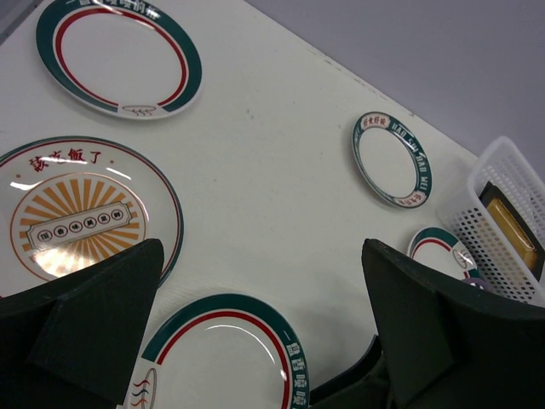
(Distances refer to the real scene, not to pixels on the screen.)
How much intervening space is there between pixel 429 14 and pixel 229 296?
55.5 centimetres

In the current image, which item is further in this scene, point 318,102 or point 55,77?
point 318,102

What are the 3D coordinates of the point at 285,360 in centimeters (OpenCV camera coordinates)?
(1.3, 17.9, 39.3)

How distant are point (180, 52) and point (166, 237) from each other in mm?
273

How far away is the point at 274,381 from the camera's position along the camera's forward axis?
387 mm

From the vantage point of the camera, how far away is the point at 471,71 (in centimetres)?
62.2

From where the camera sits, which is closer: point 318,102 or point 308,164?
point 308,164

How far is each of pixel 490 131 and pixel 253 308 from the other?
2.225ft

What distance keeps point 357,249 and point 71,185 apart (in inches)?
15.51

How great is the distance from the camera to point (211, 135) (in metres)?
0.46

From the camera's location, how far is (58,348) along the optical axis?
78mm

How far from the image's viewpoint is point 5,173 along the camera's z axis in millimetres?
331

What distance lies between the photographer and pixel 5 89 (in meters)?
0.36

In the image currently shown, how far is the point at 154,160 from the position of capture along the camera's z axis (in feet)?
1.35

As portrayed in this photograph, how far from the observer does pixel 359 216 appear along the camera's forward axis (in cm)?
54.3

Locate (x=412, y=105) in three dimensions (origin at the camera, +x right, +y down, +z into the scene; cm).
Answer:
(29.8, -22.4, 71.4)

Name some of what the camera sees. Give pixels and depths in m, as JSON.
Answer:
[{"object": "sunburst plate", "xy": [77, 217], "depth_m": 0.348}]

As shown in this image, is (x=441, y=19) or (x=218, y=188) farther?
(x=441, y=19)
